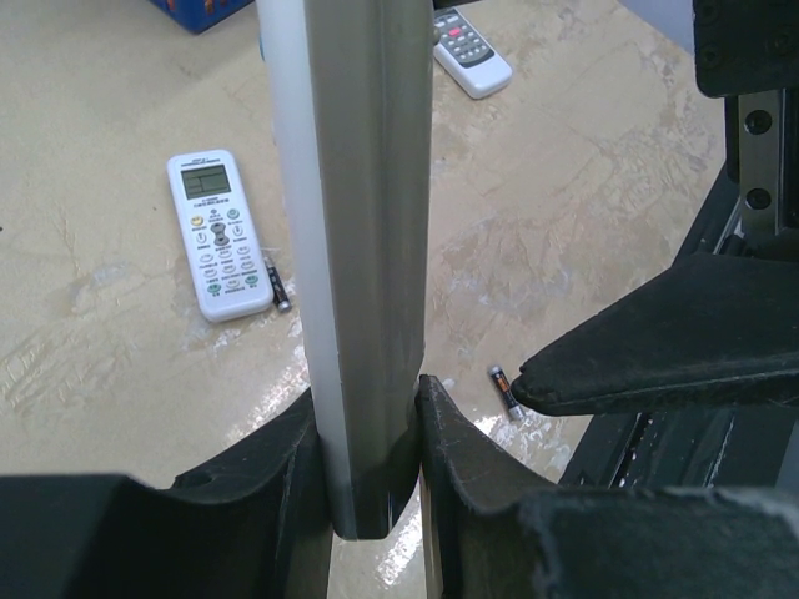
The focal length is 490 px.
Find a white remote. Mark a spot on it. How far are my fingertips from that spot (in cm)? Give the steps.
Where the fingertips would meet: pixel (380, 383), depth ≈ 14.8 cm
White remote: pixel (220, 237), depth ≈ 34.0 cm
Forward = object depth - fingertip depth = 34.0 - 14.8 = 19.2 cm
Right of the fingertips ≈ -12.3 cm
Down from the fingertips ≈ -7.0 cm
Distance = √(forward² + right² + down²) = √(19.2² + (-12.3)² + (-7.0)²) = 23.9 cm
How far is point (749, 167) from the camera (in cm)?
12.9
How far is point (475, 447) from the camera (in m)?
0.09
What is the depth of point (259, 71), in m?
0.43
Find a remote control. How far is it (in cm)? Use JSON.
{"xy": [481, 71], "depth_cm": 46.6}
